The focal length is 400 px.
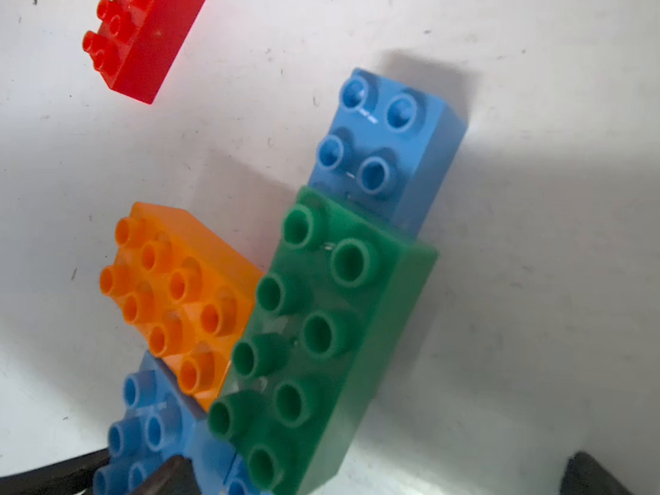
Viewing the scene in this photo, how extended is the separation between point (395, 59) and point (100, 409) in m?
0.209

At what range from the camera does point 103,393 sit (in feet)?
0.714

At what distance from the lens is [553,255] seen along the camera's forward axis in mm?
97

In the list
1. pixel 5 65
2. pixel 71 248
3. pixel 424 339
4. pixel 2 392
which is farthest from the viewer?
pixel 5 65

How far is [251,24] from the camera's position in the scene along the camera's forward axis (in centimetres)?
16.9

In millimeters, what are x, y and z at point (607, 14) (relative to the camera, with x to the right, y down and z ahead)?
(69, -54, 92)

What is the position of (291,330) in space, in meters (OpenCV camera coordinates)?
(-0.008, 0.018, 0.097)

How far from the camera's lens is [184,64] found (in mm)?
196

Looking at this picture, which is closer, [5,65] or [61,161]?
[61,161]

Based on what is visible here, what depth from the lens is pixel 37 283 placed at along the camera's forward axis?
10.52 inches

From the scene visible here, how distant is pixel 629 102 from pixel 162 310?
0.445 feet

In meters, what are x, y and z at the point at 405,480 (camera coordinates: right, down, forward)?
(0.023, 0.064, 0.118)

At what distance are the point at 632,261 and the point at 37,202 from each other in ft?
1.032

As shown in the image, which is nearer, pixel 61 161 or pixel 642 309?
pixel 642 309

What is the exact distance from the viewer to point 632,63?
0.088 meters

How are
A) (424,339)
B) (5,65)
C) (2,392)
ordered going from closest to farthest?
1. (424,339)
2. (2,392)
3. (5,65)

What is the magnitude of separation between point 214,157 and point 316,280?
0.337 feet

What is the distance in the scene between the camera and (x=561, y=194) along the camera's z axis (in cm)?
9.6

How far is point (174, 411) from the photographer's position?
0.120 meters

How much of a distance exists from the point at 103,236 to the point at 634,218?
0.771 feet

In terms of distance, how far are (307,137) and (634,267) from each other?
0.351 feet

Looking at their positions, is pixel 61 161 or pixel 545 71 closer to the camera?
pixel 545 71

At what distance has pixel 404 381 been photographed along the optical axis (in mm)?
120
